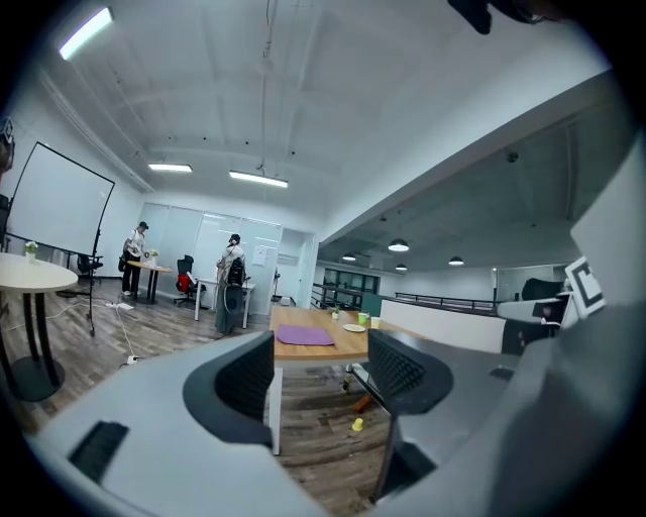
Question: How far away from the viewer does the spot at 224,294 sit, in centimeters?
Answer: About 209.1 cm.

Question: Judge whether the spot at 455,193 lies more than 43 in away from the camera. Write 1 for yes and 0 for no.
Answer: 1

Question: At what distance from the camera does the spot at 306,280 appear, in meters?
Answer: About 4.260 m.

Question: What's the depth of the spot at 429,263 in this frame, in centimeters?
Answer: About 525.5 cm.

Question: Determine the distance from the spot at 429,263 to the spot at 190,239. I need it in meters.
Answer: About 8.006 m.

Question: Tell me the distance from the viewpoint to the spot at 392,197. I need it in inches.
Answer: About 67.0 in.

